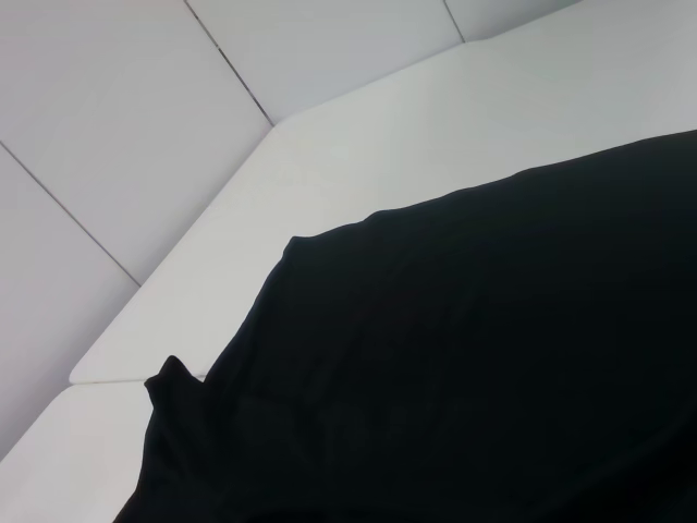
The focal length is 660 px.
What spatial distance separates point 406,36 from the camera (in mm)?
925

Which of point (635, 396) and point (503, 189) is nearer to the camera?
point (635, 396)

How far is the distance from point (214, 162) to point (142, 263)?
20.7cm

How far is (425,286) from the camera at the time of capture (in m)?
0.532

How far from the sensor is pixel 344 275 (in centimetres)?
62.2

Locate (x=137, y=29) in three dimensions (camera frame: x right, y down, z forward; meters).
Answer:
(-0.316, -0.339, 0.968)

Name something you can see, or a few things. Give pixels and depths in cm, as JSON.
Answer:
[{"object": "shirt", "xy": [490, 360], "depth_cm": 43.0}]

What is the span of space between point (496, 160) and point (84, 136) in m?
0.579

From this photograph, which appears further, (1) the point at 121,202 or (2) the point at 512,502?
(1) the point at 121,202

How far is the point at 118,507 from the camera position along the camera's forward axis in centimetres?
54.7

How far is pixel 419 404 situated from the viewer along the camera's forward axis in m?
0.435

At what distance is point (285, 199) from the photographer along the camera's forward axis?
864mm

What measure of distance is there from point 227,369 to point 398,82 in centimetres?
51.9

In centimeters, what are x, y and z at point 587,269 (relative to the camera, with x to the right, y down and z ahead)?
(15.5, 0.4, 44.1)

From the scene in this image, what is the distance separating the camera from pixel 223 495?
1.572 feet

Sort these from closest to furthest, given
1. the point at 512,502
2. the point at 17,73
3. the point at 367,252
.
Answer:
the point at 512,502
the point at 367,252
the point at 17,73

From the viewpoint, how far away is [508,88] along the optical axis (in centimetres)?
72.6

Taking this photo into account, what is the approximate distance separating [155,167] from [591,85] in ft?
2.064
